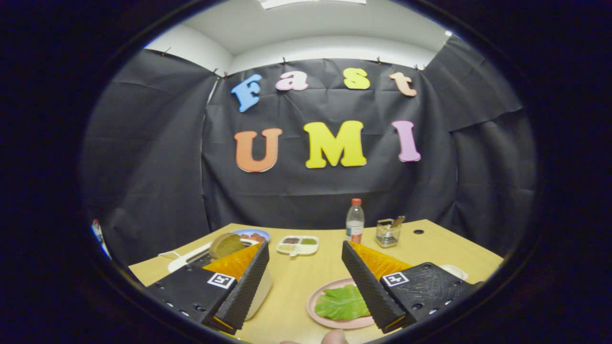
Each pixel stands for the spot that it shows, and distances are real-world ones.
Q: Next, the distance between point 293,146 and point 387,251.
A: about 79.8 centimeters
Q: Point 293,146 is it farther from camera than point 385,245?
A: yes
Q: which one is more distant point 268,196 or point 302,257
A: point 268,196
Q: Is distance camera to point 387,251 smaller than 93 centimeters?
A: yes
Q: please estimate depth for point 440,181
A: about 77.2 centimeters
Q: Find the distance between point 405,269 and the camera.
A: about 7.2 centimeters
